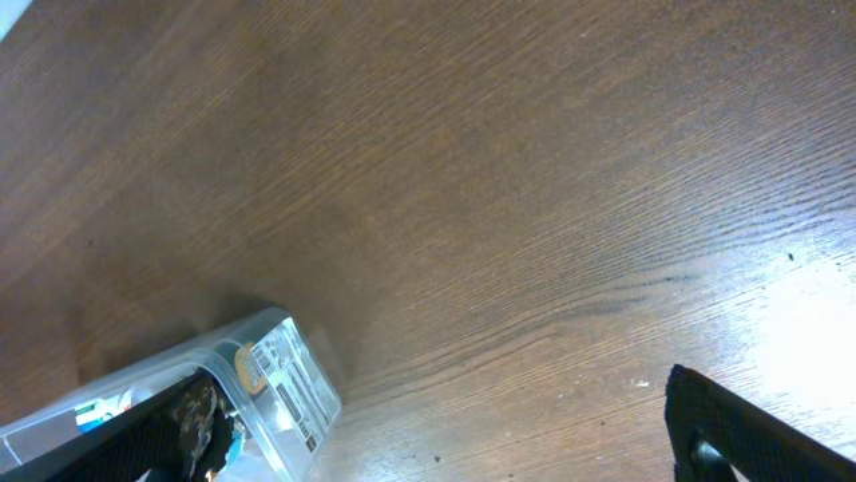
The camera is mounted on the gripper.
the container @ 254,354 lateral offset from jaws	115 mm left.
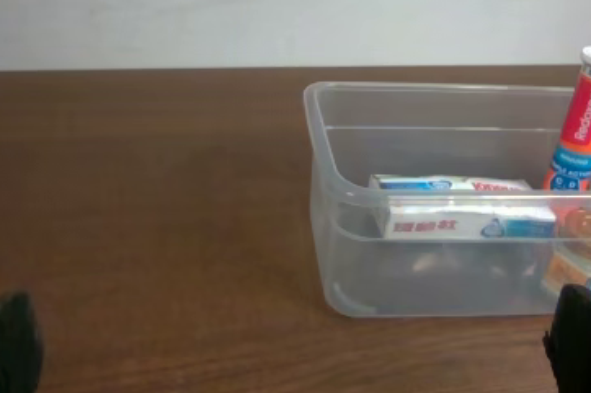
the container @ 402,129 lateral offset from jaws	74 mm right.
